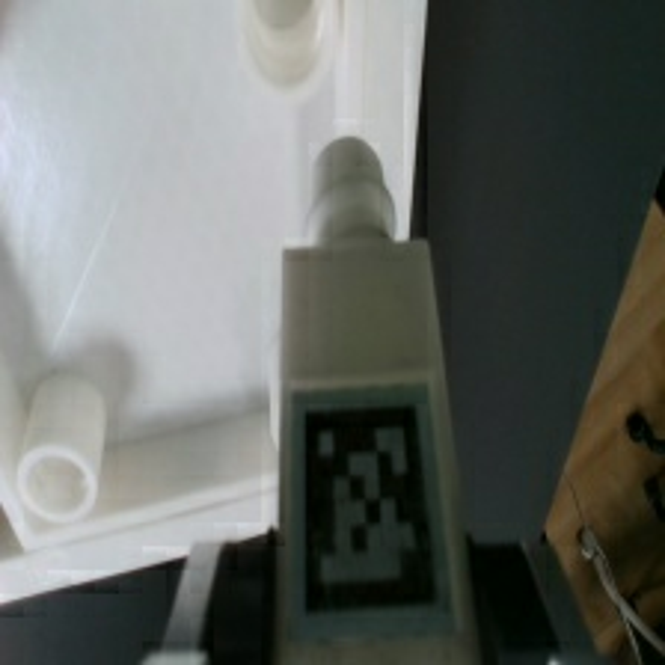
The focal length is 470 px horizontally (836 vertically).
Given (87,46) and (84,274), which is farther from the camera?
(84,274)

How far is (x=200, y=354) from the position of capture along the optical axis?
23.3cm

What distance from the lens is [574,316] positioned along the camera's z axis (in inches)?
11.05

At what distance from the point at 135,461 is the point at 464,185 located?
184 mm

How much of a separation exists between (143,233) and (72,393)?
0.201ft

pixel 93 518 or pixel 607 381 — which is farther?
pixel 607 381

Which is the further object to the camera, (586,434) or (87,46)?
(586,434)

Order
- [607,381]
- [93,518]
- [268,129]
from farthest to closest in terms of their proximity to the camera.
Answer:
[607,381] → [93,518] → [268,129]

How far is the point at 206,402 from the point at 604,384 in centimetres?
152.0

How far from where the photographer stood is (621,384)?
1.49 meters

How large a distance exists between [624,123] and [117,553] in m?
0.28

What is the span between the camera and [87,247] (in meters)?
0.20

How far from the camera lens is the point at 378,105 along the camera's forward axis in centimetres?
17.5

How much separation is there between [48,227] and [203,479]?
3.76 inches

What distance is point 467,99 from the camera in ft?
0.68

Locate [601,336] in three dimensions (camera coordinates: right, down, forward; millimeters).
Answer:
(165, 3, 295)

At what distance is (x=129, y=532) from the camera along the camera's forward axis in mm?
242

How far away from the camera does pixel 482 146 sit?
8.62 inches

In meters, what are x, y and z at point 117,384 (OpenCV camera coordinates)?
(-0.108, 0.016, 0.231)

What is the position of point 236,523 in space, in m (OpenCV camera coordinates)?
(-0.055, 0.060, 0.254)

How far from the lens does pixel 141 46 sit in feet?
0.56

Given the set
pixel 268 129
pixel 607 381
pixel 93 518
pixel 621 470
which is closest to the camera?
pixel 268 129
